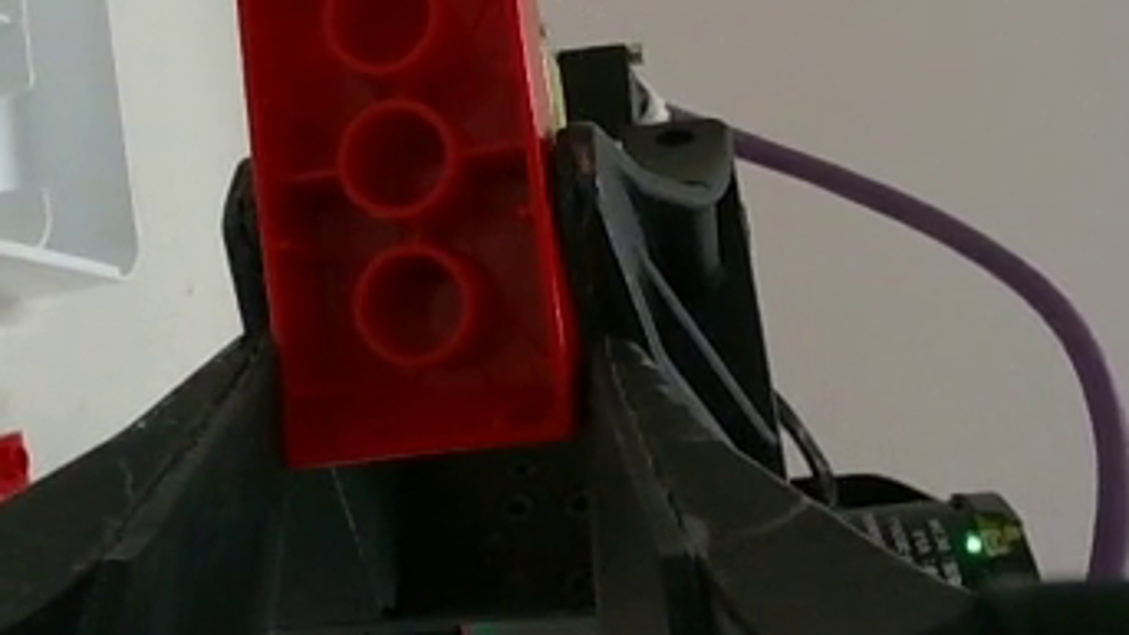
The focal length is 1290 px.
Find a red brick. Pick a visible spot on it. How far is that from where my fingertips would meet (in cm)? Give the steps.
Where the fingertips would meet: at (456, 362), depth ~ 14.9 cm
Red brick: at (399, 120), depth ~ 14.1 cm
Ahead = object depth - fingertip depth = 14.1 - 14.9 = -0.8 cm
Right of the fingertips ~ -0.6 cm
Down from the fingertips ~ -2.7 cm
Straight-line distance = sqrt(ahead**2 + right**2 + down**2) = sqrt((-0.8)**2 + (-0.6)**2 + (-2.7)**2) = 2.9 cm
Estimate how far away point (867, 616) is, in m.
0.070
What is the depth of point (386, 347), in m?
0.137
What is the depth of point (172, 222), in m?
0.604
